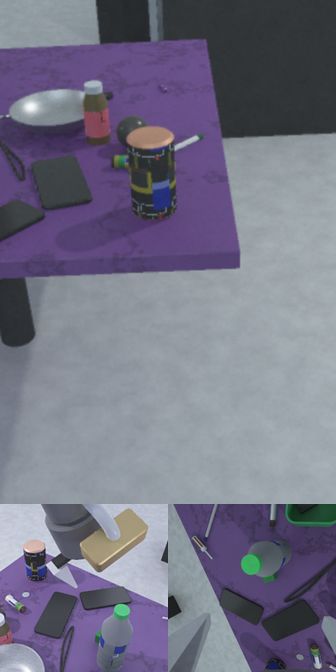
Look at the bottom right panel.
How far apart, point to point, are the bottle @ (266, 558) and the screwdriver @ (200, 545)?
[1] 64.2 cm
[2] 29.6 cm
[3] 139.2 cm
2

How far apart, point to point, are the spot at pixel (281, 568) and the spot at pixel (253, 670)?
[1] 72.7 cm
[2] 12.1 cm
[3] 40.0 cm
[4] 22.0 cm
3

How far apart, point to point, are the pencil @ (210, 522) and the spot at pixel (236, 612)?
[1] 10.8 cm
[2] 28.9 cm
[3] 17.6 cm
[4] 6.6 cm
2

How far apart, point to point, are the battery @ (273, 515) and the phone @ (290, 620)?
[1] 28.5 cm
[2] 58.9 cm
1

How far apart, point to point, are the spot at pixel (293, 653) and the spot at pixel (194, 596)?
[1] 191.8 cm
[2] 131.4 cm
2

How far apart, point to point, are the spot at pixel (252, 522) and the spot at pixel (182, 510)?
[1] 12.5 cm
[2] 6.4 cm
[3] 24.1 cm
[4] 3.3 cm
3

